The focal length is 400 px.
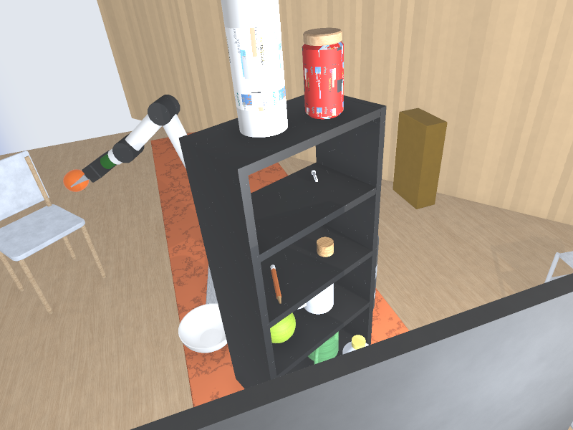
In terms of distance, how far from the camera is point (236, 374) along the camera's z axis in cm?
94.3

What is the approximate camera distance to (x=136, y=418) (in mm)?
1876

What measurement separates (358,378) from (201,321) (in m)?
0.814

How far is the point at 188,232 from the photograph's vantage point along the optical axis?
1.486 metres

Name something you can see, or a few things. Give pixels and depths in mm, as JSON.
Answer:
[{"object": "cylinder", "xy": [325, 246], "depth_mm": 811}, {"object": "bowl", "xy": [203, 329], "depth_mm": 1089}, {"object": "pencil", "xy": [276, 284], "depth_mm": 755}, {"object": "jar", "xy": [323, 72], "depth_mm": 596}]

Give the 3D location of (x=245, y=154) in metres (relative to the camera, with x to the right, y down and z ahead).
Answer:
(-0.057, -0.083, 0.553)

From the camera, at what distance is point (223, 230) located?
638mm

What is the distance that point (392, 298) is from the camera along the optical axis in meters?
2.382

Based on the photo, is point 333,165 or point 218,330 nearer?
point 333,165

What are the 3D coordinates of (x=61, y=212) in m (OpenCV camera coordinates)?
(-1.452, -0.016, 2.594)

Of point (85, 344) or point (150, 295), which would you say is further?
point (150, 295)

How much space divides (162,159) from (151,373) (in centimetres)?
110.4

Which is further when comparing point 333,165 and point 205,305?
point 205,305

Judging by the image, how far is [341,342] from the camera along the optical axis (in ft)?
3.312

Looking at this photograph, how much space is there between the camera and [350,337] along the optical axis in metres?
1.020

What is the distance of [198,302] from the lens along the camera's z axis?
118.4 cm

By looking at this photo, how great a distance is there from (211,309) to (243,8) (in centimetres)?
80.9

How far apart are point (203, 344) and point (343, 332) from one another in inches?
14.44
